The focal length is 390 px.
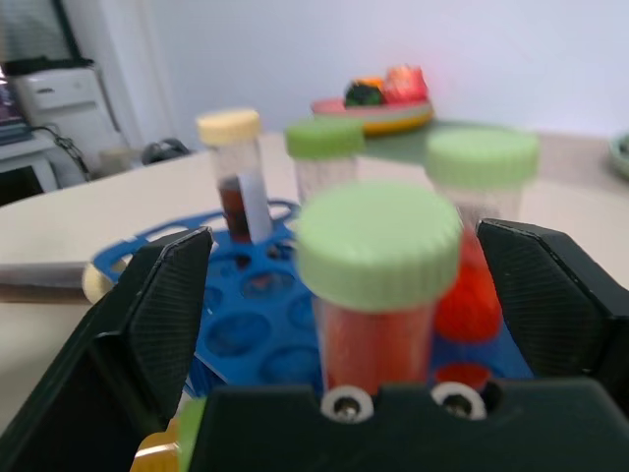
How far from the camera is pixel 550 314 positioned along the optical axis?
72 millimetres

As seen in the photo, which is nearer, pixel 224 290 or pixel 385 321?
pixel 385 321

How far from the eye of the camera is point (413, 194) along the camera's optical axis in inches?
3.42

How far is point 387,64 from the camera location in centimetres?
67.9

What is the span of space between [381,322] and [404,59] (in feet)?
2.200

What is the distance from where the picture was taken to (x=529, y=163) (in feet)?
0.354

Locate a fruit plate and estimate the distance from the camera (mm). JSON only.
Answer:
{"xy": [378, 110], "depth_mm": 562}

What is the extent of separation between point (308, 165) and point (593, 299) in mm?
115

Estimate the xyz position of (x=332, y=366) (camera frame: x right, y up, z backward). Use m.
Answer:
(0.005, -0.032, -0.096)

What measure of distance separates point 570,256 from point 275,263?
15.1cm

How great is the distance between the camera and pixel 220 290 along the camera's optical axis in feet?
0.615

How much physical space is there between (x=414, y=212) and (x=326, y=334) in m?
0.035

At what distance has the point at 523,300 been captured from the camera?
81 mm

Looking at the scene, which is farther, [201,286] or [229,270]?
[229,270]

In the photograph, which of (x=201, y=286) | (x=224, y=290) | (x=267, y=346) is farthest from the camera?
(x=224, y=290)

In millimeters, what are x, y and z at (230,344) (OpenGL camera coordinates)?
(-32, -44, -156)

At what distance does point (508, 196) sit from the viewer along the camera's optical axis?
112 mm

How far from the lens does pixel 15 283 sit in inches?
10.06
